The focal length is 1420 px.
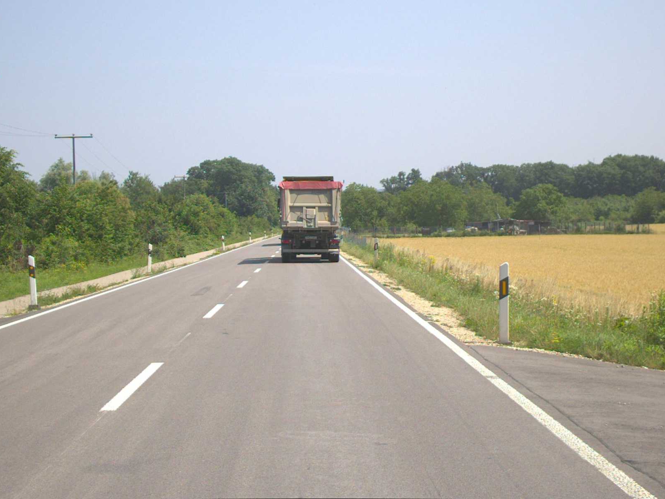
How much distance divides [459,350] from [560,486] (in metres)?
8.90

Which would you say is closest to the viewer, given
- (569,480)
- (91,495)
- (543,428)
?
(91,495)

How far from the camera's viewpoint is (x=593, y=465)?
916cm

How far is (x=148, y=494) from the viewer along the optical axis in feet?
26.6

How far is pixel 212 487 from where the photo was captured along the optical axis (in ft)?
26.9

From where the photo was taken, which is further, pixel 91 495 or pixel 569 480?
pixel 569 480

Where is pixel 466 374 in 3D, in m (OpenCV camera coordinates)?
(1.37, 1.27, 14.49)

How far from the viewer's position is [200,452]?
9.48m

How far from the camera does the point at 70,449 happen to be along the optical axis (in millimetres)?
9668

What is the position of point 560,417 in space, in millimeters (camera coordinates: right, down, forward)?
(1805, 1323, 11297)

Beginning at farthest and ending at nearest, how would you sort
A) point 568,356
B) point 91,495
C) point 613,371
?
point 568,356 → point 613,371 → point 91,495

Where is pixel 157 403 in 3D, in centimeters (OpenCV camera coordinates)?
(-149, 130, 1213)

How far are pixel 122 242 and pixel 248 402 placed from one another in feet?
182

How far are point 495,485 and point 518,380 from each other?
566 centimetres

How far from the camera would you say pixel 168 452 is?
9.54m

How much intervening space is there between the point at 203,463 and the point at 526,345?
10.2m

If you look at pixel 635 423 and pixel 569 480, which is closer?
pixel 569 480

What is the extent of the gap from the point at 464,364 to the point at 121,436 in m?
5.95

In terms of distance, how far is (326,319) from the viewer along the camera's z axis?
23.1 meters

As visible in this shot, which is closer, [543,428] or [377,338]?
[543,428]

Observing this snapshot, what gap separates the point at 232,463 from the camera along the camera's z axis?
9.11 m

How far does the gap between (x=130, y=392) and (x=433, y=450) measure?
405 cm

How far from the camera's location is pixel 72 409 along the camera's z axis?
11.8 metres
